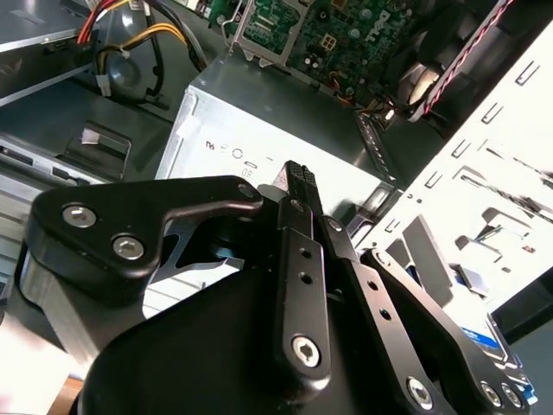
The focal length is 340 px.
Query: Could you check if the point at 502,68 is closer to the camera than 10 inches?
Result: Yes.
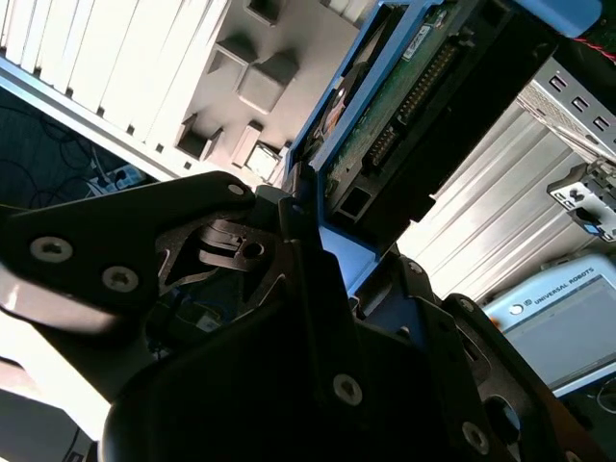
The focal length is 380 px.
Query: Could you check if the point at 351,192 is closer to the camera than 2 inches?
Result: No.
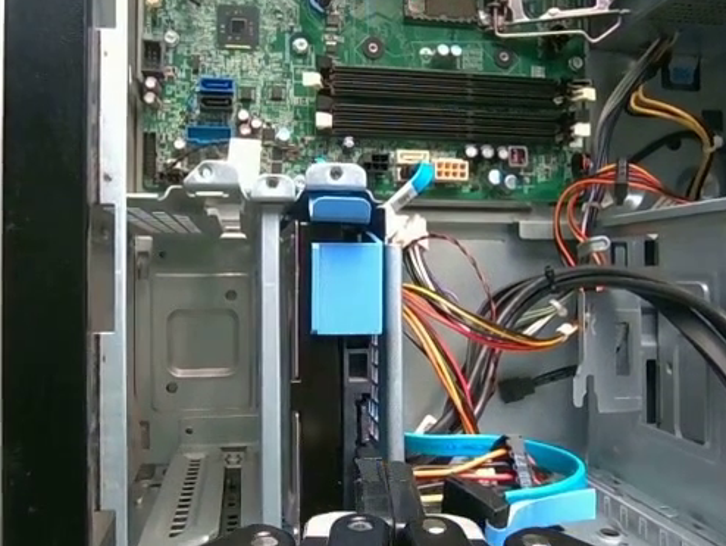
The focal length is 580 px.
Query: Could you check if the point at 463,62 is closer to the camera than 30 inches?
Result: Yes.
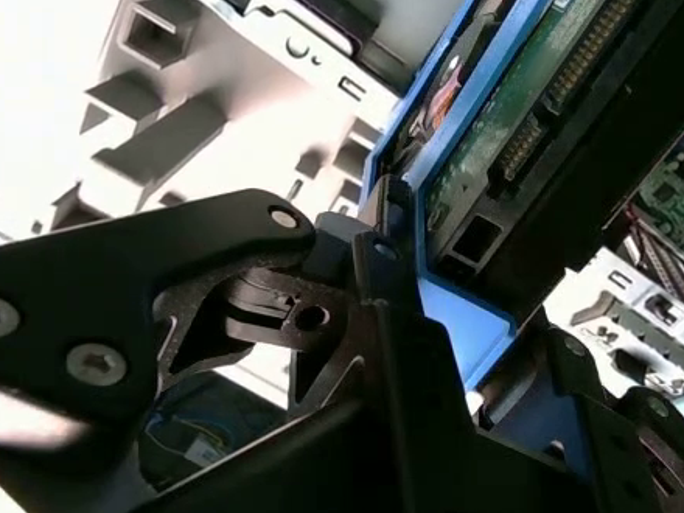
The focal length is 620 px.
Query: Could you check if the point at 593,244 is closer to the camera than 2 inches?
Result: No.
